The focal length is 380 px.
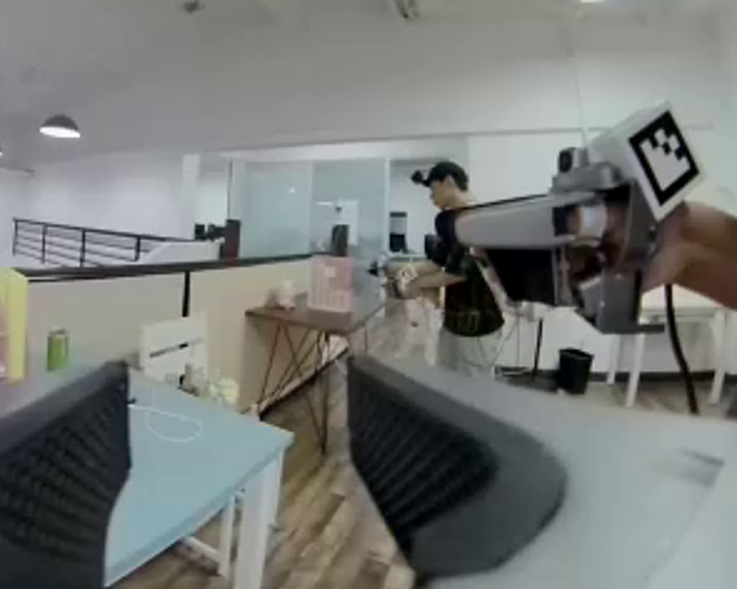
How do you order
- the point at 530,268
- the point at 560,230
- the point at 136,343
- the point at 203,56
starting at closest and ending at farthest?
the point at 560,230 → the point at 530,268 → the point at 136,343 → the point at 203,56

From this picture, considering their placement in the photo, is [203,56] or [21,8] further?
[203,56]

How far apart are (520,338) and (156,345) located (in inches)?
116.71

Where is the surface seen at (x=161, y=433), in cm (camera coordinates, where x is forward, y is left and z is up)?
(75.5, 42.4, -32.9)

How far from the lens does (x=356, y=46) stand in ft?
11.33

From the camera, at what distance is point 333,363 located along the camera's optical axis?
347.4 cm

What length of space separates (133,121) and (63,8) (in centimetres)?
194.6

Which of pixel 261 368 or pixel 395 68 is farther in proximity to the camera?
pixel 395 68

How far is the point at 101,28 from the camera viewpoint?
9.459 feet

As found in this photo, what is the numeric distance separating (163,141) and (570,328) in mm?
4963

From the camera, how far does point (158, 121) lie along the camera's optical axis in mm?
4078

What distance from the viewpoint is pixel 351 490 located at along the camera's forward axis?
1.84m

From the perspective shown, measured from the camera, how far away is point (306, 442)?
2.20 metres

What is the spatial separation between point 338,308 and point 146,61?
461.4 centimetres

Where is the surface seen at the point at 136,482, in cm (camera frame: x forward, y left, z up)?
(57.8, 37.0, -35.7)

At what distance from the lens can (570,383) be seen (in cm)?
322.3

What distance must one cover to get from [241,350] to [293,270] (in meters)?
0.75

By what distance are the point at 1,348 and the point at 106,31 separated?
4.74m

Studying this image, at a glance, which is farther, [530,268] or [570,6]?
[570,6]

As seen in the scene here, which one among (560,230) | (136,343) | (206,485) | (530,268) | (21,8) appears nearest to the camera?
(560,230)

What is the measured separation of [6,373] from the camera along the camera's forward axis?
49.2 centimetres

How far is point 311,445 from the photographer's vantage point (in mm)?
2192

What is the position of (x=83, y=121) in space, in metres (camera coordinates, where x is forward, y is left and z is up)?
(4.372, 4.478, 2.618)
